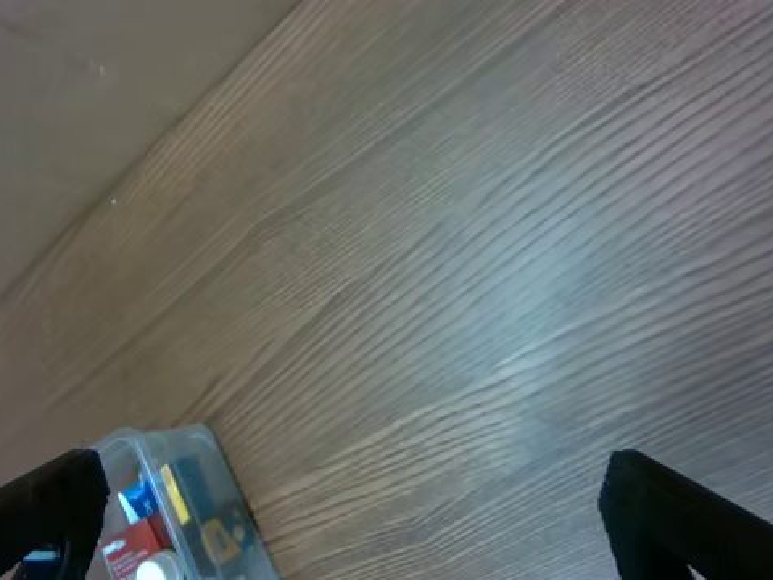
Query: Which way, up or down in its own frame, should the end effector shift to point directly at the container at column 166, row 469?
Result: Down
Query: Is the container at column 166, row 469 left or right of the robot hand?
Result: left
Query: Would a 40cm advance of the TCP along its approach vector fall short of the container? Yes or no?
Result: No
